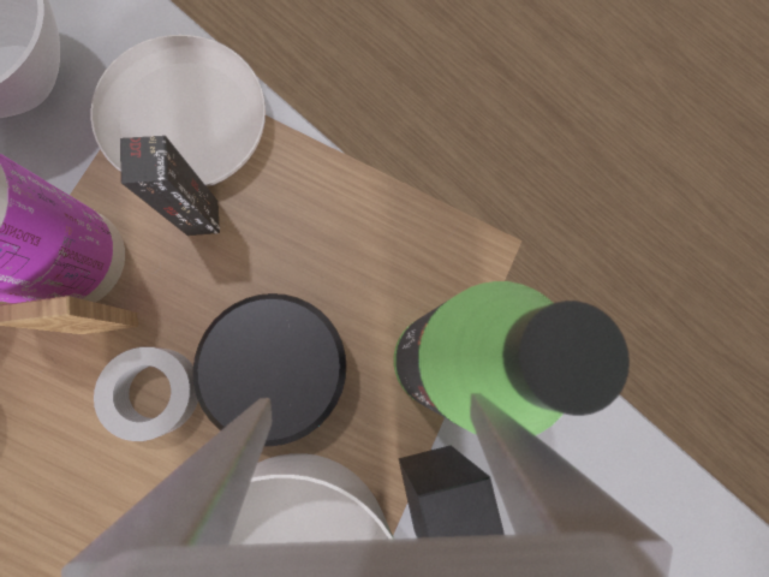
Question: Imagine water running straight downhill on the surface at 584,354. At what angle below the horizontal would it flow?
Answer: 0°

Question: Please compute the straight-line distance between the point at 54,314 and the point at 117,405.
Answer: 7.2 centimetres

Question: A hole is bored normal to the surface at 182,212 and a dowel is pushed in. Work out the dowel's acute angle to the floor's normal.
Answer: 90°

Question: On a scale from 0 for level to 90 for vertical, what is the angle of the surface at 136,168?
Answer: 0°

